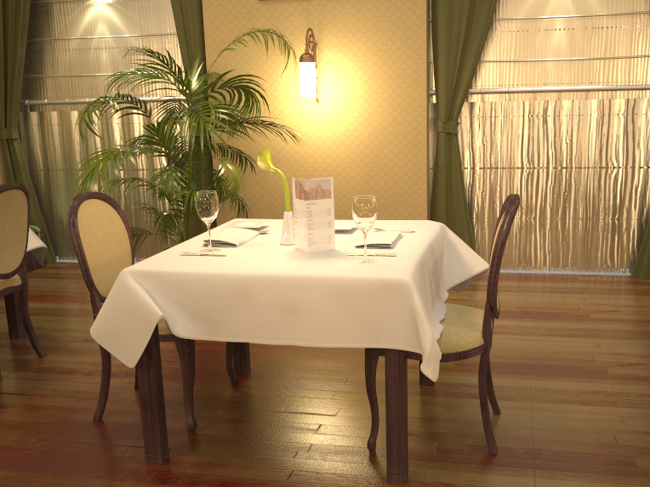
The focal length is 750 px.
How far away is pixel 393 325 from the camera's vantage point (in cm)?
245

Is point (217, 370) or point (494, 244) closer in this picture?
point (494, 244)

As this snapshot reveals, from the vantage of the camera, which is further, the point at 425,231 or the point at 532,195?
the point at 532,195

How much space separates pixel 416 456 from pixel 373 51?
3.39 metres

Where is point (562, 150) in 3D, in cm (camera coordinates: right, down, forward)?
(171, -67, 538)

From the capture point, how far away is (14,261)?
152 inches

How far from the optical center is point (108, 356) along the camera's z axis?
3202 mm

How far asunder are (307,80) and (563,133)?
1.86 meters

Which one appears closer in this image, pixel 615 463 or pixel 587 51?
pixel 615 463

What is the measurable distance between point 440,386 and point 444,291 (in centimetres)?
56

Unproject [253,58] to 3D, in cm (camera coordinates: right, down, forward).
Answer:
(-52, -136, 562)

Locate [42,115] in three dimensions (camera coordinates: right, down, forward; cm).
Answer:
(-232, -106, 634)

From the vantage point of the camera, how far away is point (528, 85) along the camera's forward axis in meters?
5.40

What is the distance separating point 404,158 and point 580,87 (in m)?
1.32

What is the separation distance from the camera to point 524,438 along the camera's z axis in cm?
291

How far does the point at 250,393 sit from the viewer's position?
3.46m

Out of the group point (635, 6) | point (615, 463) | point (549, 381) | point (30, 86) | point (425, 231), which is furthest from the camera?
point (30, 86)

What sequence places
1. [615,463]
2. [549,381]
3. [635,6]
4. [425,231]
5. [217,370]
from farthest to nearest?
[635,6], [217,370], [549,381], [425,231], [615,463]

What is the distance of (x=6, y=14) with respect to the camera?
239 inches

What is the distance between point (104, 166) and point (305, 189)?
7.27 ft

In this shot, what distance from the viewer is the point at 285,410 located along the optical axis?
326cm

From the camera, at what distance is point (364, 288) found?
244cm

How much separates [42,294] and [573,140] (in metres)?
3.94
